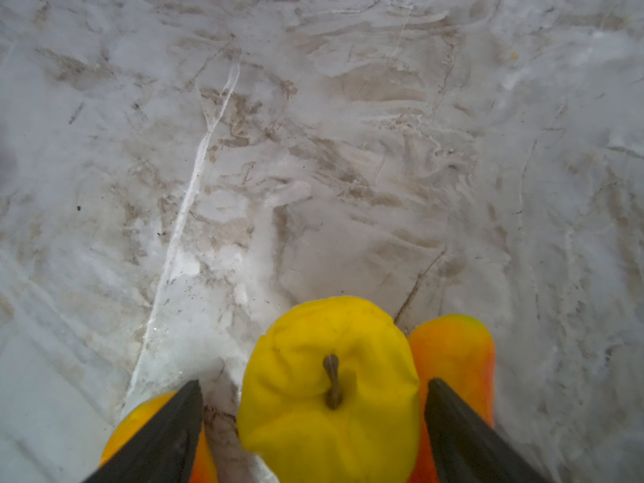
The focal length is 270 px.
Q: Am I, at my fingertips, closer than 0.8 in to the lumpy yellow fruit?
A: Yes.
